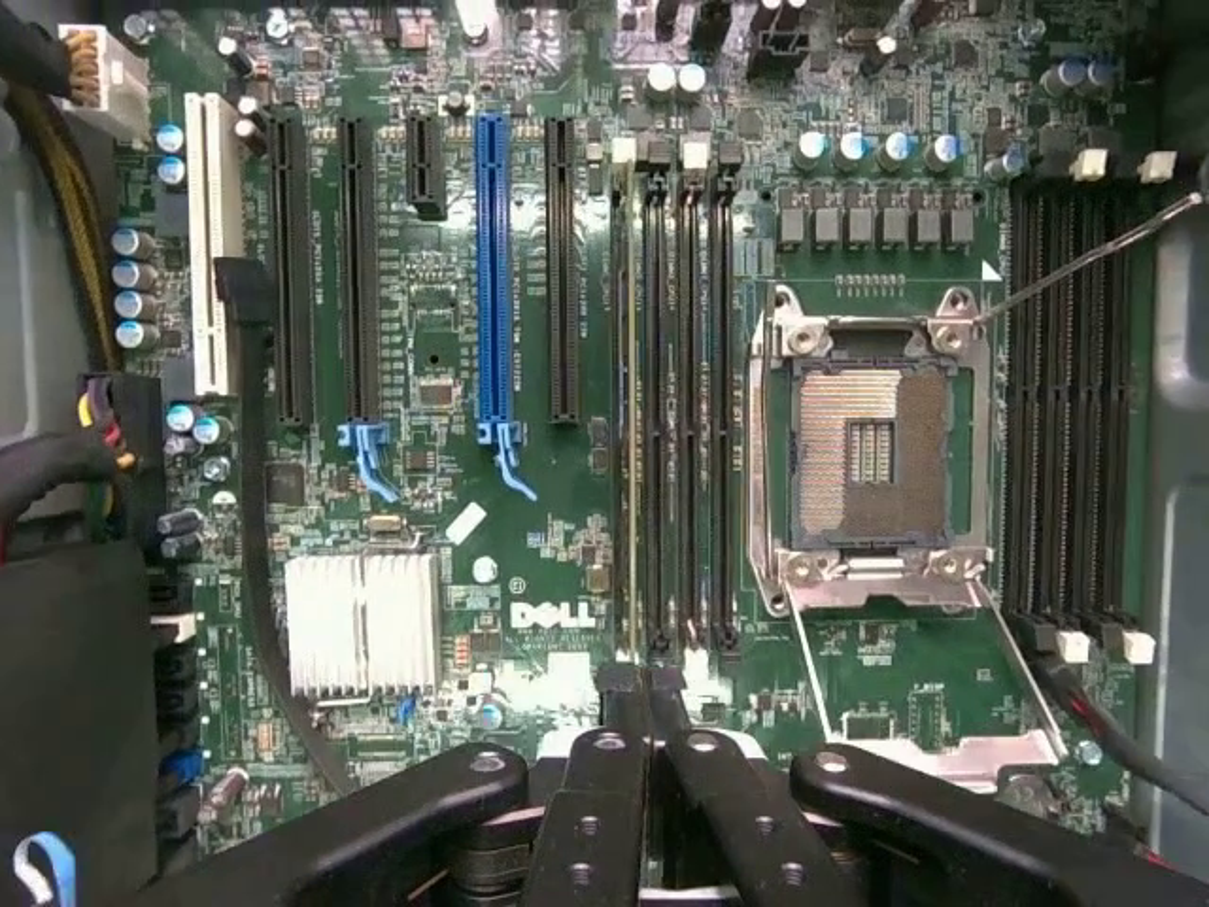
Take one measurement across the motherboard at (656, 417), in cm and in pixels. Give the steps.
Actual size ≈ 30.3 cm
Edge pixels: (164, 428), (1144, 407)
Size in pixels = √((1144 − 164)² + (428 − 407)²) = 980 px
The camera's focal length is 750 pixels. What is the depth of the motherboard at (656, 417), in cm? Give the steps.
Distance = focal length × actual size ÷ size in pixels = 750 × 30.3 ÷ 980 = 23.2 cm
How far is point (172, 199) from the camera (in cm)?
21.9
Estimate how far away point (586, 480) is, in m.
0.232
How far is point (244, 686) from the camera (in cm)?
23.3
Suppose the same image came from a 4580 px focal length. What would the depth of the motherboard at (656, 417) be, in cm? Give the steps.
Distance = focal length × actual size ÷ size in pixels = 4580 × 30.3 ÷ 980 = 141.6 cm
